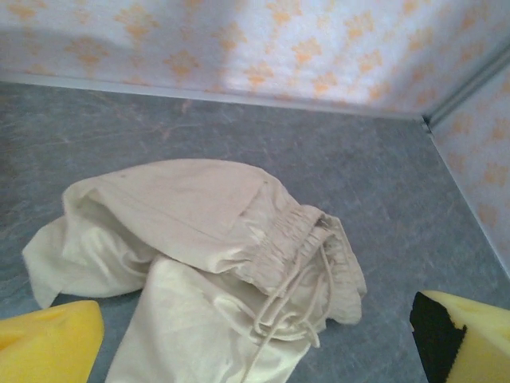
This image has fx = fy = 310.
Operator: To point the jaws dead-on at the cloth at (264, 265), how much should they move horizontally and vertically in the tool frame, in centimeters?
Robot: right: 1 centimeter / down: 15 centimeters
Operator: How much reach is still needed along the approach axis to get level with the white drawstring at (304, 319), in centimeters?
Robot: 18 centimeters
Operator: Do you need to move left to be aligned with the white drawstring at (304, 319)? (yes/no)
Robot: no
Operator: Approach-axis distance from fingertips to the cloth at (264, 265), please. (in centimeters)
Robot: 20 centimeters
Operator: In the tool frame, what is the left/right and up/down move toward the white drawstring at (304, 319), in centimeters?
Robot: right: 5 centimeters / down: 20 centimeters
